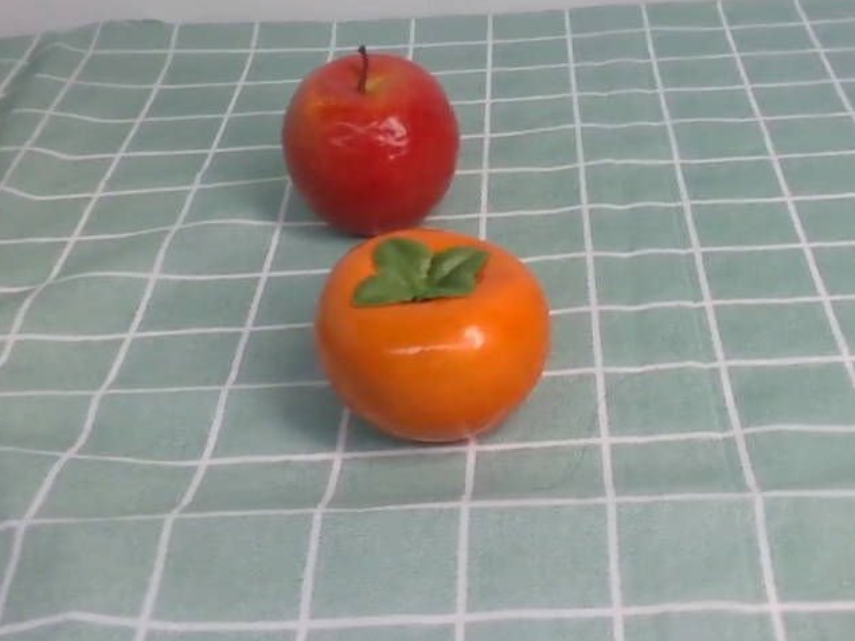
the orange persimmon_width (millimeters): 82
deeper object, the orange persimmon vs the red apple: red apple
